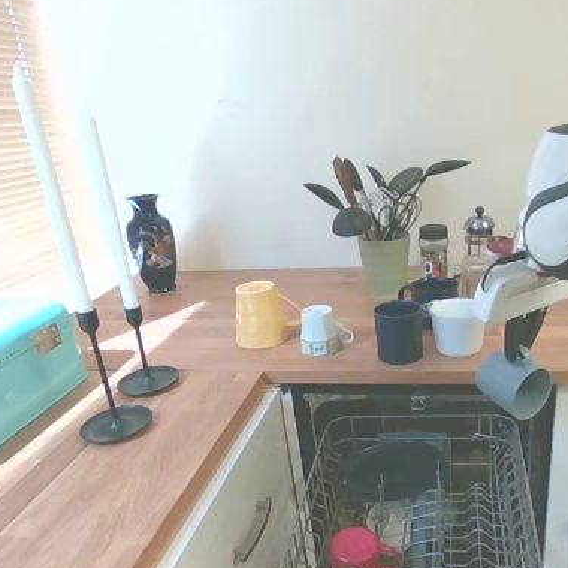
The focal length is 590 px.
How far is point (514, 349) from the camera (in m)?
0.881
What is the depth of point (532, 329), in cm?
87.3
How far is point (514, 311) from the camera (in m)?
0.811
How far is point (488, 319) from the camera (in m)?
0.790
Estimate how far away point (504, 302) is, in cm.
78.8
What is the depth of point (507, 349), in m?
0.899
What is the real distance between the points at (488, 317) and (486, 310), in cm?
1.1
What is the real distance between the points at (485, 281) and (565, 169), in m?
0.165
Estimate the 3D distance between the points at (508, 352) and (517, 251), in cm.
18.0
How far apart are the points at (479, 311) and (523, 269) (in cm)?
8.0
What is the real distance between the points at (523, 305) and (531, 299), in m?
0.014
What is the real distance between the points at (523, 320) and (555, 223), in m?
0.253
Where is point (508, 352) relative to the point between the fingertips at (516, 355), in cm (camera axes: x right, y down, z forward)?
-1.4, -0.5, -0.9
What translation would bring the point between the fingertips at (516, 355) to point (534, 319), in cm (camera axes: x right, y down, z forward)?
1.3, -5.4, -4.8
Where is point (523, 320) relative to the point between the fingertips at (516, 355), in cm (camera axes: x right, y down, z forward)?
-0.5, -5.1, -6.0
